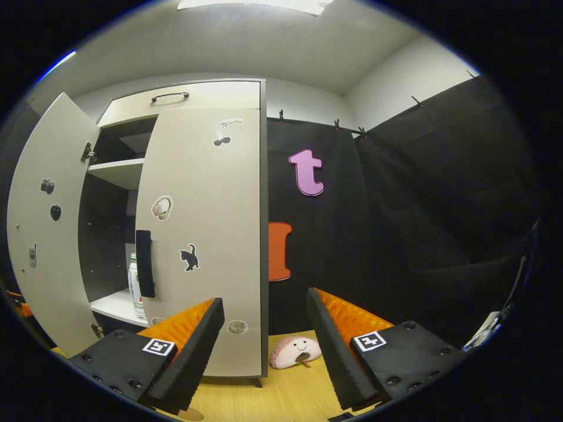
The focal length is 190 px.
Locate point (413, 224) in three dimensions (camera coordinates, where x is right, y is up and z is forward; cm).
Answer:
(66.3, -7.1, 77.2)

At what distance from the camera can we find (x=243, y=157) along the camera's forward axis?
0.370 m

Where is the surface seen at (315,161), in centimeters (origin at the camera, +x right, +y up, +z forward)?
(19.5, 31.0, 100.0)

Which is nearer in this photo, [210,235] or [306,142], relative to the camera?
[210,235]

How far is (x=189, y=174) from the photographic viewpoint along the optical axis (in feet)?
1.083

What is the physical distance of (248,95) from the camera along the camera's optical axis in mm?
421

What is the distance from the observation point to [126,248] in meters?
0.530

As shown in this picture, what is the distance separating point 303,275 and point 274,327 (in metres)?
0.356

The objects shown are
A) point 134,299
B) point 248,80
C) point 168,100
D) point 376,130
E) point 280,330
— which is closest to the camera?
point 134,299

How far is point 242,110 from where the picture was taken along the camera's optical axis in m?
0.402

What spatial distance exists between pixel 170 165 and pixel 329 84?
2524 mm

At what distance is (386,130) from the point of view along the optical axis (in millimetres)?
934

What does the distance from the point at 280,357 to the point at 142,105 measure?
0.905 m

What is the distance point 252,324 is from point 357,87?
2.714 metres

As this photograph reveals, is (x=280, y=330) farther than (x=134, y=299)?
Yes

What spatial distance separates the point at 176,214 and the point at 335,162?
0.942 meters

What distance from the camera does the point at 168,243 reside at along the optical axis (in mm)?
291

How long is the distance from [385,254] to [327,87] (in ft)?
7.779

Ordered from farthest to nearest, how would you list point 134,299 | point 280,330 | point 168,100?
point 280,330, point 168,100, point 134,299

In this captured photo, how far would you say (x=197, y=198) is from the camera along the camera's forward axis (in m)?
0.325

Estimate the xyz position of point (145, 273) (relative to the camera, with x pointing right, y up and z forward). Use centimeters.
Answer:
(-22.7, -12.1, 24.0)

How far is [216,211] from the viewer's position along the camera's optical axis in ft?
1.085
